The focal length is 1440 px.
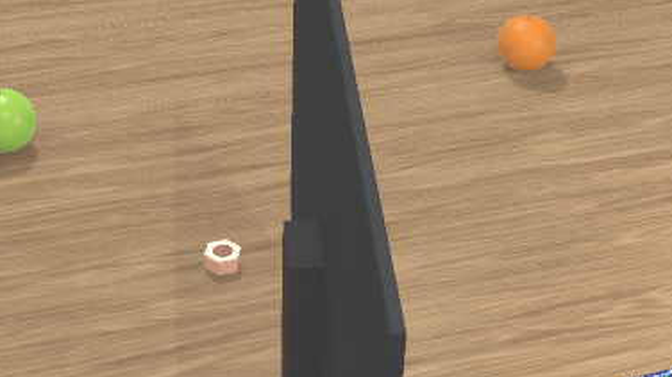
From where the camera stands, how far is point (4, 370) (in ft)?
4.29

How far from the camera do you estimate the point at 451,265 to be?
1.45m

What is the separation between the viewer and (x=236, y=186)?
1551 millimetres

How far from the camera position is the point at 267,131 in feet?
5.38
